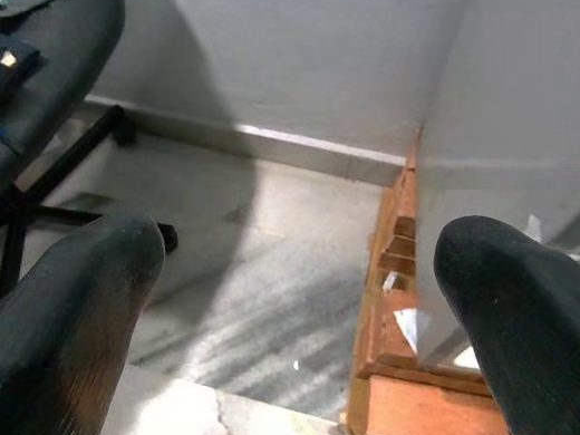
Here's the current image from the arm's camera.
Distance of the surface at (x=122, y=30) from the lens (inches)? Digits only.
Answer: 22.6
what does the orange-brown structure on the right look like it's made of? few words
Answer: Wood, by the look of it
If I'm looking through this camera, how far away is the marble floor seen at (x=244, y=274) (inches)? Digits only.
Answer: 33.7
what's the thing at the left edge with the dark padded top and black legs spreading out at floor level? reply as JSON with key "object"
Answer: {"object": "chair"}
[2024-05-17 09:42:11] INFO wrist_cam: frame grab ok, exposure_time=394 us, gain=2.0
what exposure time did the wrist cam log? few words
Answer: 394 us
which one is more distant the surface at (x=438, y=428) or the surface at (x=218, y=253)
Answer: surface at (x=218, y=253)
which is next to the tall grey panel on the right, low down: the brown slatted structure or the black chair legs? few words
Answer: the brown slatted structure
